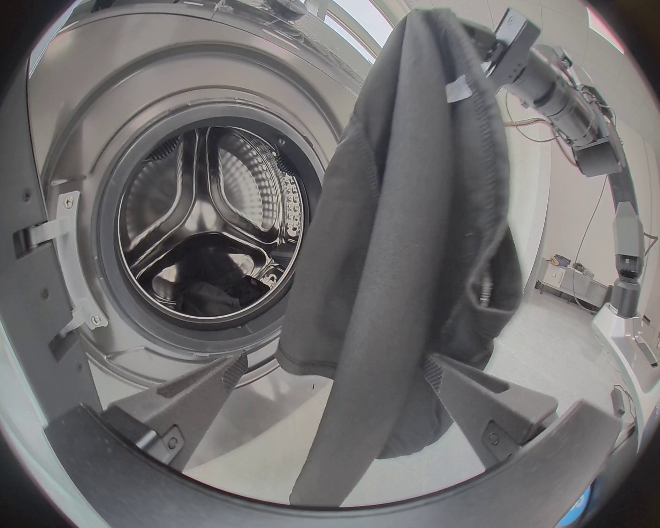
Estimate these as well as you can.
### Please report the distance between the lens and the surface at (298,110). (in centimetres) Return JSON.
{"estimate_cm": 19.4}

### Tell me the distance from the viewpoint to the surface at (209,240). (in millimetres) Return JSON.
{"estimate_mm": 406}

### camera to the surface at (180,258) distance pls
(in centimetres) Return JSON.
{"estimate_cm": 36.5}

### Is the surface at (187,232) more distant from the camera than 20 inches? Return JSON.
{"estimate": false}

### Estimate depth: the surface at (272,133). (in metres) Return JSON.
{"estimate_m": 0.191}

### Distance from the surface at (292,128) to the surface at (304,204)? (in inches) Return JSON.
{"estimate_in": 5.9}

